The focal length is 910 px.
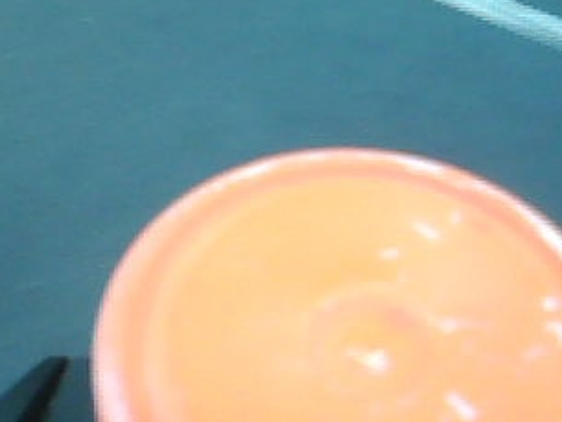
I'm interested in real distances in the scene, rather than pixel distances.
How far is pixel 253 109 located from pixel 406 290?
0.540 metres

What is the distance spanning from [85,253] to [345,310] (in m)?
0.477

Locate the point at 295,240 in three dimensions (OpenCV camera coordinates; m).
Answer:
(0.002, 0.003, 0.092)

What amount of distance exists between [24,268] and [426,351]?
0.487 m

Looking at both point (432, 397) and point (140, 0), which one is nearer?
point (432, 397)

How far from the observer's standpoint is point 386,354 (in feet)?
0.274

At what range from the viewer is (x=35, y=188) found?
0.584 meters

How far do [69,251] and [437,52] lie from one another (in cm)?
29.6

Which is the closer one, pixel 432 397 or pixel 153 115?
pixel 432 397

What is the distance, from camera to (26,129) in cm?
62.0

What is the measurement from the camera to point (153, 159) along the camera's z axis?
23.45 inches

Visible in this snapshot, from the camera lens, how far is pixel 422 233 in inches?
3.65

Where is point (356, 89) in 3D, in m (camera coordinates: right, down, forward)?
(0.053, -0.085, 0.630)

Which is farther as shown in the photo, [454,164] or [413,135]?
[413,135]

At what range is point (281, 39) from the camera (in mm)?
671

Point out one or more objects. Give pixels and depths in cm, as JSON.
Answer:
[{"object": "orange lid", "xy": [367, 362], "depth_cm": 8.3}]

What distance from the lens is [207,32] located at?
68.0cm

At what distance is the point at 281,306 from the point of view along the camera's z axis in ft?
0.285
